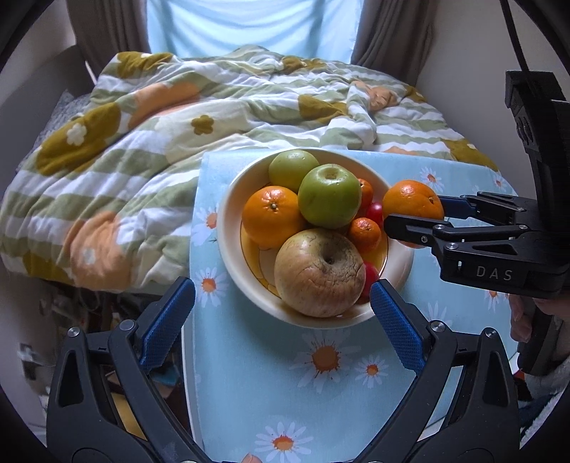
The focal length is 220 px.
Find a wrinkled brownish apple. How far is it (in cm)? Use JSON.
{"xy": [319, 272], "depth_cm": 14.3}
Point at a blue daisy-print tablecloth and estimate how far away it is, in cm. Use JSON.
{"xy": [321, 392], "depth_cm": 15.2}
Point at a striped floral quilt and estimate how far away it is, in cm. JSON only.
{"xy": [178, 118], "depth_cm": 53.6}
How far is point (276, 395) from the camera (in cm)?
14.9
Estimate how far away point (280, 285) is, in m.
0.153
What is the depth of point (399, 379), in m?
0.155
